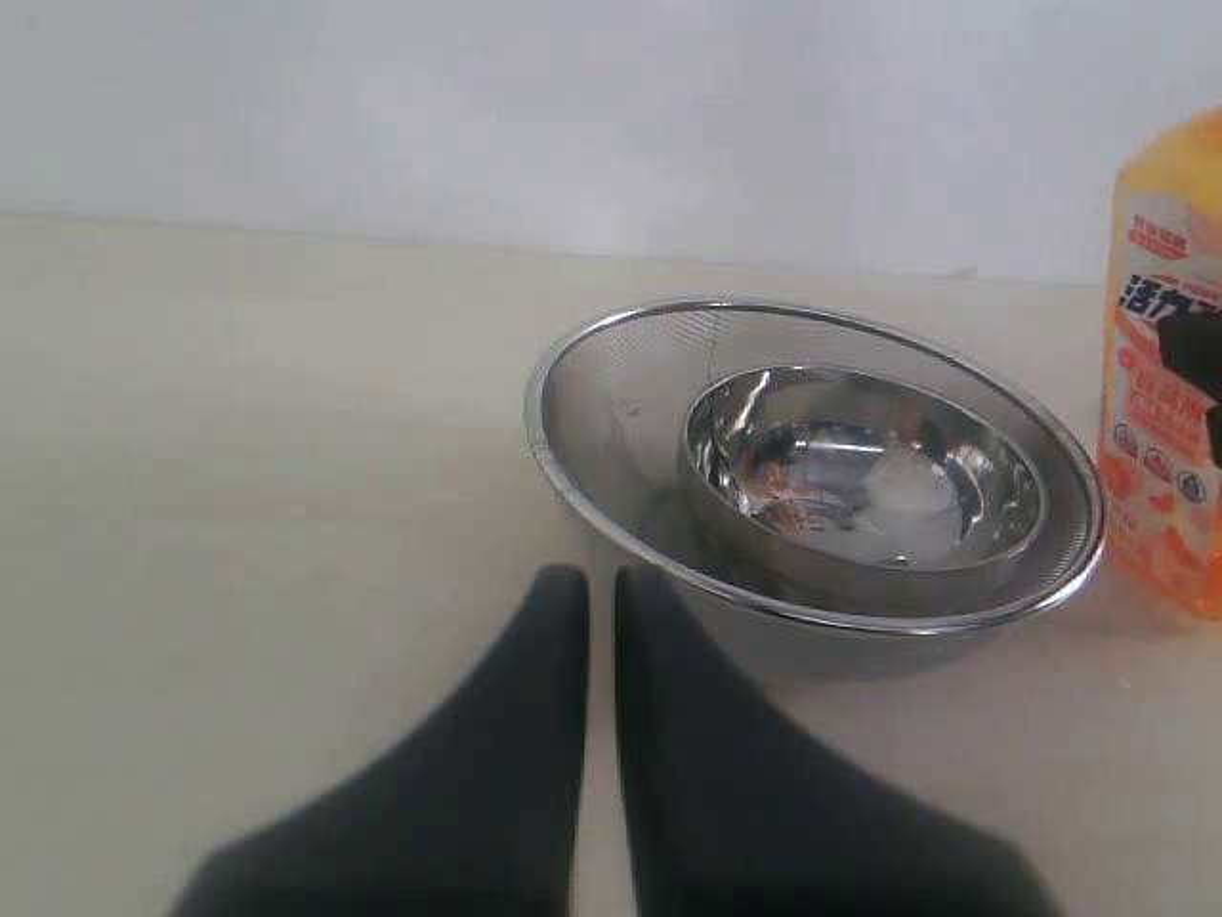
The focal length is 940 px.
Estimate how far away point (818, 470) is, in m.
0.325
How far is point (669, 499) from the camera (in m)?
0.332
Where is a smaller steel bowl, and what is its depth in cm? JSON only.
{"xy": [850, 491], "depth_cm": 31.7}
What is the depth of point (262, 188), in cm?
64.6
